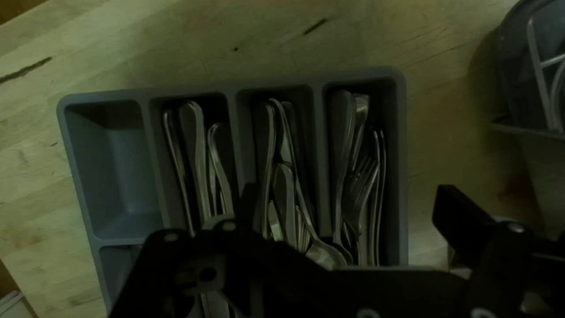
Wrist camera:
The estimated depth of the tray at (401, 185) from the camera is 237 mm.
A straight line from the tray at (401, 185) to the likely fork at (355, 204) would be 42 mm long.
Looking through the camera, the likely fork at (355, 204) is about 263 mm away.
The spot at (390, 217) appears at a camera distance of 256 mm.
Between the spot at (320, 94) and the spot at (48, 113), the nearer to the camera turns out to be the spot at (320, 94).
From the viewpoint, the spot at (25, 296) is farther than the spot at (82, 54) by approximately 63 mm.
